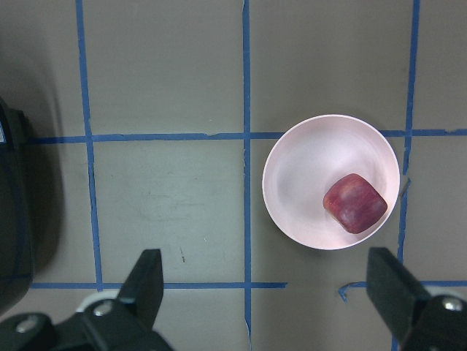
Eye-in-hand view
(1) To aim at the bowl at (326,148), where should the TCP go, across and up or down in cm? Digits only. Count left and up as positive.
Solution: (-10.9, 0.5)
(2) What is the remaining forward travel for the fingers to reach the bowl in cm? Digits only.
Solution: 35.9
